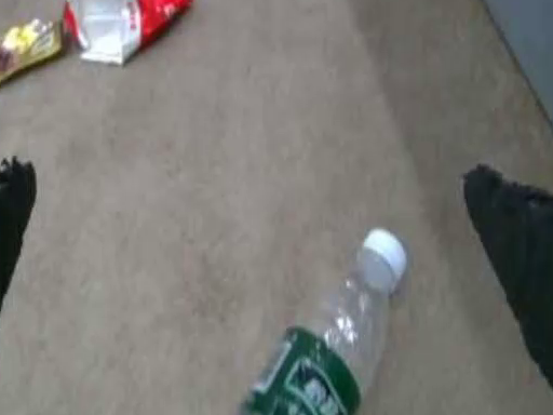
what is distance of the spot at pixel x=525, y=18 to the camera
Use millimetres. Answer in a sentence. Measured from the camera, the spot at pixel x=525, y=18 is 468 millimetres away.
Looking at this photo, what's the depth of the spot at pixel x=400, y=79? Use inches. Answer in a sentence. The spot at pixel x=400, y=79 has a depth from the camera of 20.7 inches.
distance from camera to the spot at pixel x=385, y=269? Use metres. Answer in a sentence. The distance between the lens and the spot at pixel x=385, y=269 is 0.388 metres.
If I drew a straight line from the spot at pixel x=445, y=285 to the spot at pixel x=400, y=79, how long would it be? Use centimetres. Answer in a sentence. Taking depth into account, the spot at pixel x=445, y=285 and the spot at pixel x=400, y=79 are 17.8 centimetres apart.
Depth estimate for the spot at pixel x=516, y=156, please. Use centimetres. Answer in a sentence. Measured from the camera, the spot at pixel x=516, y=156 is 46.0 centimetres away.
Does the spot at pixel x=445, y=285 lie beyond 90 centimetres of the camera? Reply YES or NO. NO
